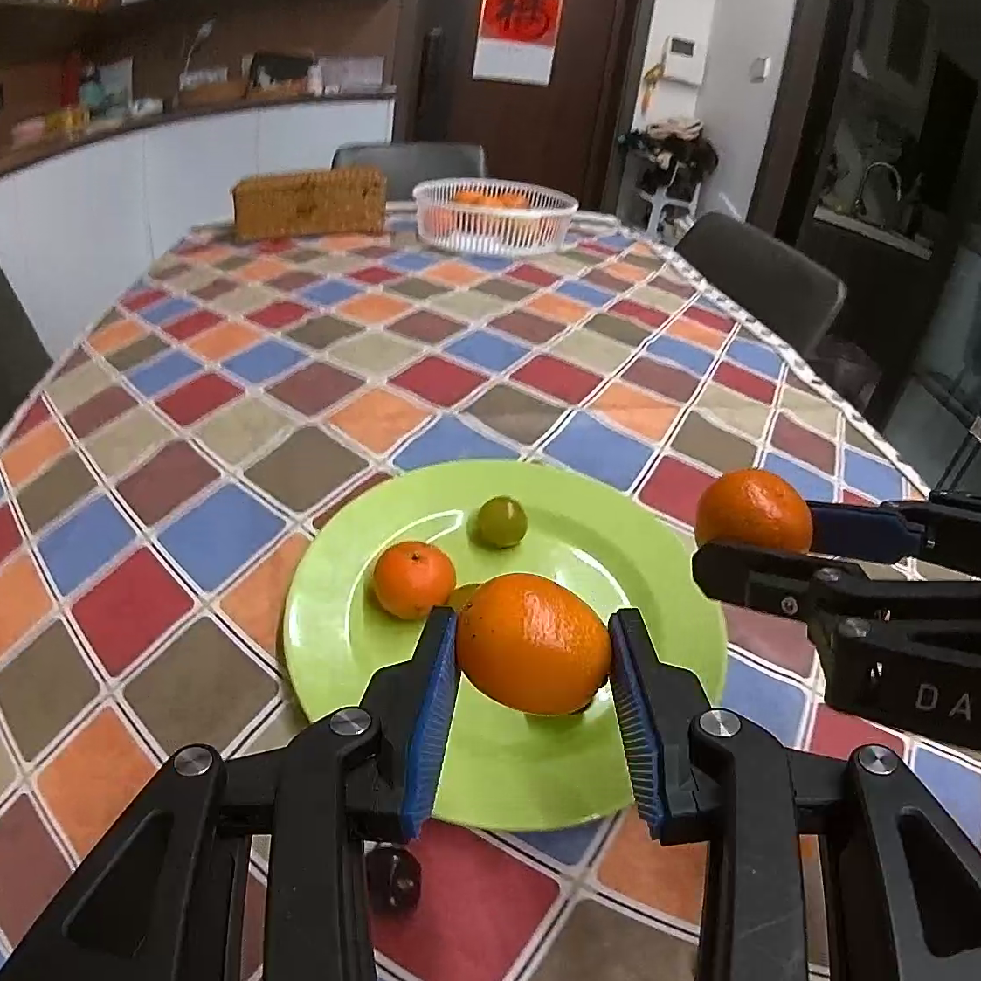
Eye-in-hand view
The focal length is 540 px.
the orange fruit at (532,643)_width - 3.3 cm.
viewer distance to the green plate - 20.1 cm.
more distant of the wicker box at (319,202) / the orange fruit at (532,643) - The wicker box.
